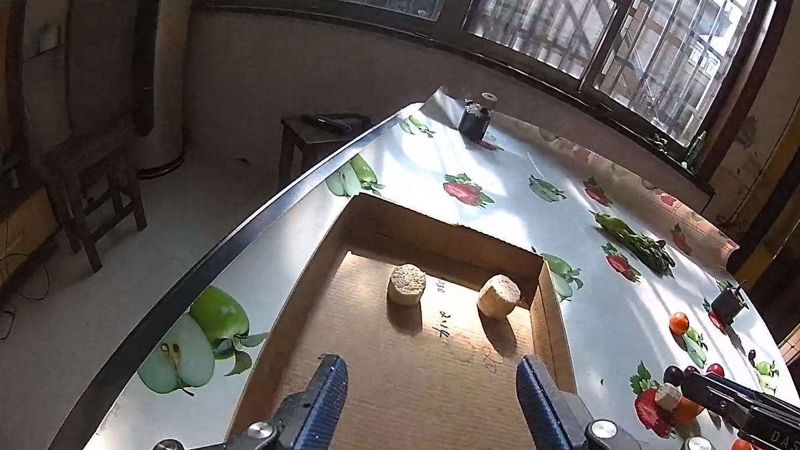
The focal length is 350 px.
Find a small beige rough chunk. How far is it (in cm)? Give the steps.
Position in the image: (497, 298)
Opposite edges: (484, 314), (511, 280)
Size in the image = sqrt((511 - 484)**2 + (314 - 280)**2) = 43 px
Real size ~ 3.9 cm
Distance = focal length * real size / size in the image = 350 * 3.9 / 43 = 31.7 cm
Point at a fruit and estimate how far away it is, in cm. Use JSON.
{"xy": [679, 323], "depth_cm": 39.1}
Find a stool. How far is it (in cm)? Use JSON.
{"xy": [316, 135], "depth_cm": 108.8}
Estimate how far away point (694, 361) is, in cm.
37.0
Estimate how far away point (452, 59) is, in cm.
116.6
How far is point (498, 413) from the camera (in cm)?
23.9
